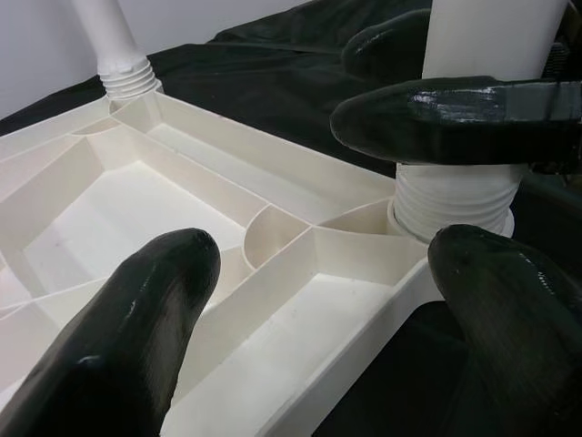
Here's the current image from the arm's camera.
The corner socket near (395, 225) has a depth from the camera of 184 millimetres.
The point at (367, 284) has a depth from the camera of 189 millimetres.
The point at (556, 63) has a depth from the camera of 119 millimetres.
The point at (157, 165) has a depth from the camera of 302 millimetres.
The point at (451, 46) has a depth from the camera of 121 millimetres.
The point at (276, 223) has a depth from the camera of 221 millimetres.
